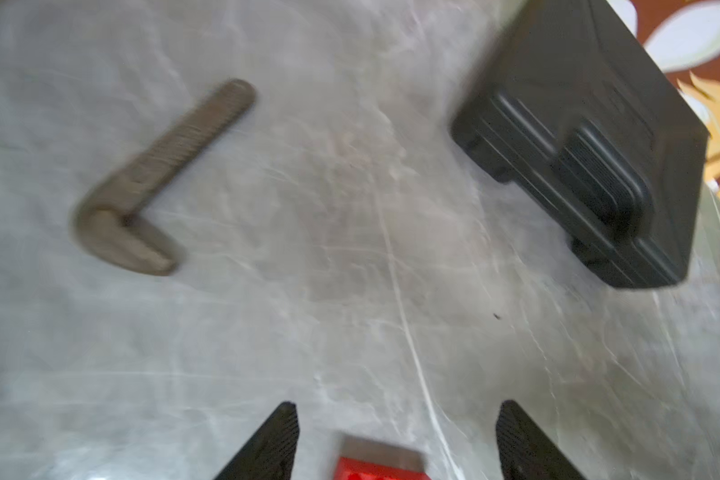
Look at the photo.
tool-frame up/down offset to the bronze metal wrench hook:
2.6 cm up
end effector to the bronze metal wrench hook axial:
7.6 cm
